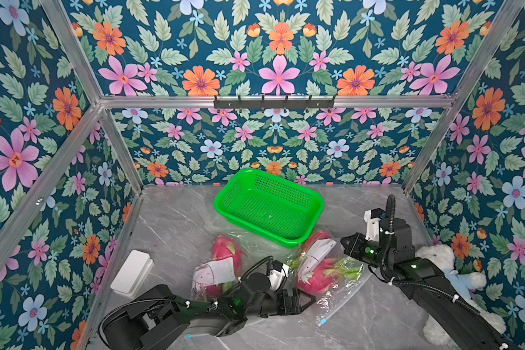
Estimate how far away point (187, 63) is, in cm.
85.5
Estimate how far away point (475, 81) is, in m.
0.875
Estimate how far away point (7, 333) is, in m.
0.637
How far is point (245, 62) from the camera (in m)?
0.859
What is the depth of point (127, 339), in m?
0.447
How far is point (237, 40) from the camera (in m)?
0.809
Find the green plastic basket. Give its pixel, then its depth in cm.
(274, 204), 115.5 cm
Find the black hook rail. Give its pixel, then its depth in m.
(239, 104), 0.935 m
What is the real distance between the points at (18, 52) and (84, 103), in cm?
24.3
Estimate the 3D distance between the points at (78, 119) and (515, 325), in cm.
138.5
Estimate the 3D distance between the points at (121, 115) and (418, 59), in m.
0.983
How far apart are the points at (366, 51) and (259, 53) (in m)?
0.317
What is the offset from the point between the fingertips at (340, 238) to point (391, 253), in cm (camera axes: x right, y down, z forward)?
5.1, 1.4, -21.0
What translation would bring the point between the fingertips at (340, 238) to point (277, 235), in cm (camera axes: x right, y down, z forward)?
-17.7, 0.3, 12.8
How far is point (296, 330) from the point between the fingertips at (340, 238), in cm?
30.7
